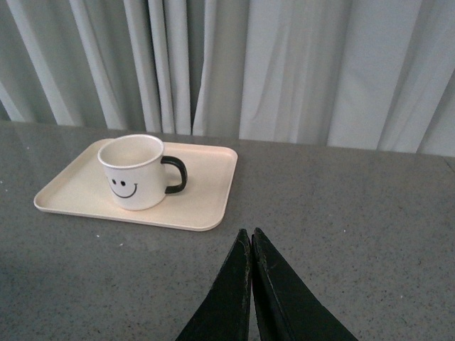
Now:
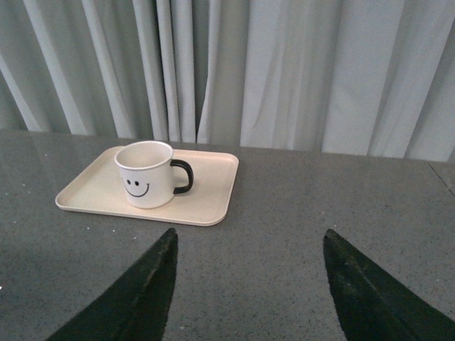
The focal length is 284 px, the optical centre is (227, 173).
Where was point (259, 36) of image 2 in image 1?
[262, 16]
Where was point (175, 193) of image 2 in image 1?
[167, 193]
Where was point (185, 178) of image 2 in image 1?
[178, 176]
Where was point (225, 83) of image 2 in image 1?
[222, 70]
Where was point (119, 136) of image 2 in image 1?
[109, 127]
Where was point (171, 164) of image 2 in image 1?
[162, 161]
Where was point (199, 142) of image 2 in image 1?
[195, 134]
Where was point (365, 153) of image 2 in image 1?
[374, 147]
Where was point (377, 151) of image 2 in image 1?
[388, 145]
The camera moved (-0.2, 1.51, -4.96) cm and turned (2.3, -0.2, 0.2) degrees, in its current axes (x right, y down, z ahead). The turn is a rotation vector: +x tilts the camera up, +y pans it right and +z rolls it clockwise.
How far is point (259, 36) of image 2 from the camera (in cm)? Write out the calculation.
Same point in image 1: (262, 16)
Lens distortion: small
Corrected for the turn = (262, 16) rotated by (-2.3, 0.2, -0.2) degrees = (262, 30)
Parallax in y = 30 - 36 = -6 px, too small to triangulate
Depth by eye ≈ 51.8 cm
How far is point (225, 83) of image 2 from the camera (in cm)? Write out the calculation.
Same point in image 1: (222, 70)
Lens distortion: small
Corrected for the turn = (222, 70) rotated by (-2.3, 0.2, -0.2) degrees = (223, 83)
Parallax in x = 223 - 225 = -2 px, too small to triangulate
Depth by eye ≈ 61.8 cm
